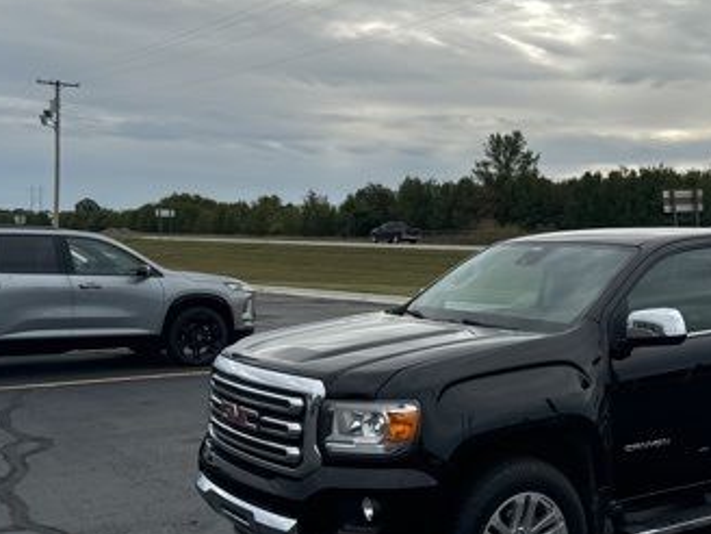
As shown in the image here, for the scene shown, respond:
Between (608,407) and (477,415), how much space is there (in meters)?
0.79

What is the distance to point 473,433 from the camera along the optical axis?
4498 millimetres

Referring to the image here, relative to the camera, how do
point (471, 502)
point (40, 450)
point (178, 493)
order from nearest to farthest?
point (471, 502)
point (178, 493)
point (40, 450)

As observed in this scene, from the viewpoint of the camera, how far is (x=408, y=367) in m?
4.55

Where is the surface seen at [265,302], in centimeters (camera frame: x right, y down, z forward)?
(-211, 85, 2572)

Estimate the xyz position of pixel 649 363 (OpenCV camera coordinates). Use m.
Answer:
(1.43, 0.47, 5.16)

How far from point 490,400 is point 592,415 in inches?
23.2

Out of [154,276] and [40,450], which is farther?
[154,276]

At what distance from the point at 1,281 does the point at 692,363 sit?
9463mm

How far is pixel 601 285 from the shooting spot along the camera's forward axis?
17.5 ft

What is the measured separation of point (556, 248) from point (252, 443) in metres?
2.10

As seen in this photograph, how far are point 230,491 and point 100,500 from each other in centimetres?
242

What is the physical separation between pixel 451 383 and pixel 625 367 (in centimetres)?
103

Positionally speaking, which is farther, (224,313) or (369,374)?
(224,313)

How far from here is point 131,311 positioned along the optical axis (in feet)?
44.4

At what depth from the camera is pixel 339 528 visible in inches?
176

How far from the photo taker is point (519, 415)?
463cm

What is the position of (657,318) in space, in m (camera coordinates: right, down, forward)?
(1.39, 0.24, 4.89)

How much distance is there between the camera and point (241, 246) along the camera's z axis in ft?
252

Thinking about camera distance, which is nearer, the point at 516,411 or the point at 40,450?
the point at 516,411

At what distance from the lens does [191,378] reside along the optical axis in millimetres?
12918

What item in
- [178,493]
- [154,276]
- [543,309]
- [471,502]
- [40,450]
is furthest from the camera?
[154,276]

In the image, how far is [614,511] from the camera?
5008 mm
